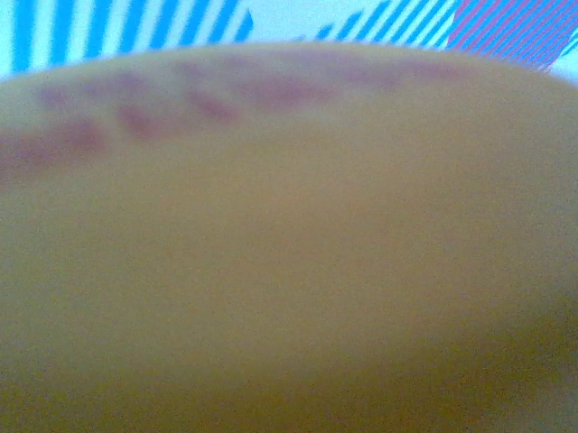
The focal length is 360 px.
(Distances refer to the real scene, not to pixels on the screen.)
How far is point <360, 15> away from point <159, 368>?
Answer:
about 13.8 cm
Need to know if point <283, 20> is further from the camera than point <159, 368>.
Answer:
yes
Say how much deeper point <548, 31> sits than point <213, 32>.
Answer:
about 5.8 cm
Quick check: how far is point <213, 32> from point <283, 20>?
Answer:
about 2.6 cm
